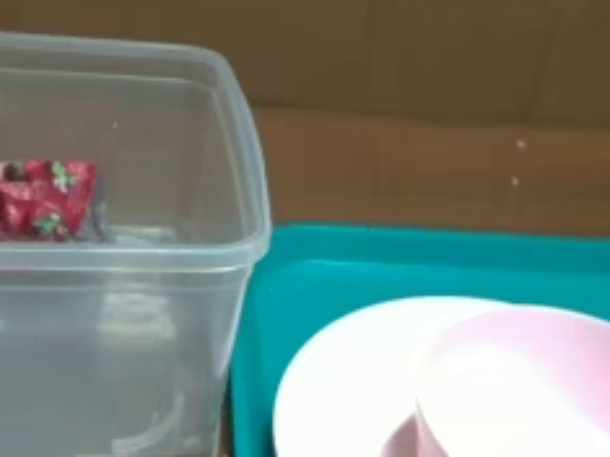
Q1. Could you estimate how far the spot at 271,453 is from the camera? Tell me briefly.
A1. About 12.7 inches from the camera.

Q2. What's the range from the camera to the spot at 554,411? Tell me briefly.
A2. 13.8 inches, roughly.

Q3. How much distance separates the camera from the spot at 476,419? Tell me briefly.
A3. Maybe 13.5 inches.

Q4. I'd like the distance from the camera to the spot at 554,395. Tell me briefly.
A4. Around 13.8 inches.

